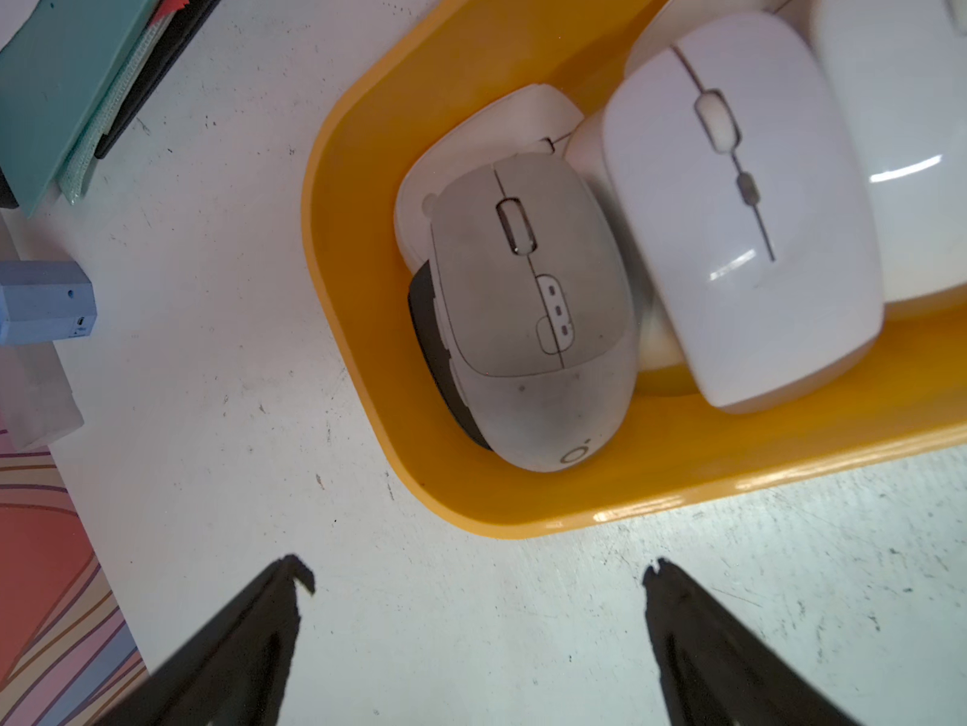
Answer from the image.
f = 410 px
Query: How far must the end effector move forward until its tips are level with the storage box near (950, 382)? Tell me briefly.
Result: 37 mm in the pointing direction.
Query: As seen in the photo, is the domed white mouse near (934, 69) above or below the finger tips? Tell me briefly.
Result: In the photo, the domed white mouse near (934, 69) is above the finger tips.
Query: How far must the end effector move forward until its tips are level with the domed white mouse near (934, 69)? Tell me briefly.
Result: 55 mm in the pointing direction.
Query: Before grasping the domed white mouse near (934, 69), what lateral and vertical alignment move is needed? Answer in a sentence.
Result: Go 113 mm right and 102 mm up.
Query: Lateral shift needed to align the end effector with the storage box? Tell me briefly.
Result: Roughly 135 mm right.
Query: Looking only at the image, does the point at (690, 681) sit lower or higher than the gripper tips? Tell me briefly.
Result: In the image, the point at (690, 681) appears lower than the gripper tips.
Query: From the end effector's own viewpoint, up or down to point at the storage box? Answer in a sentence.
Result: That's a move up.
